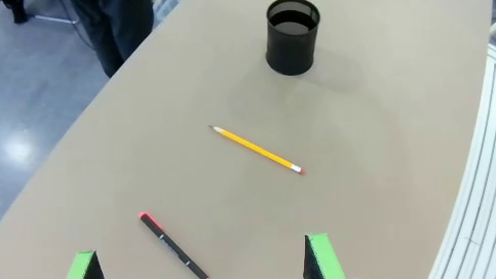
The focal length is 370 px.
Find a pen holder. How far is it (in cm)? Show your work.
Pixel: (291, 35)
Edge pixels: (267, 35), (316, 37)
Span in the image = √((316 − 267)² + (37 − 35)²) = 49 px
Real span ≈ 7.4 cm
Depth = focal length × real span / span in the image = 370 × 7.4 / 49 = 55.9 cm
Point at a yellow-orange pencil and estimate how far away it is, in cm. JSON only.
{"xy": [257, 150], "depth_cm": 54.6}
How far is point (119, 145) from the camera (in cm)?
58.5
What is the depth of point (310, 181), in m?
0.517
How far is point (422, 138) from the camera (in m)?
0.517
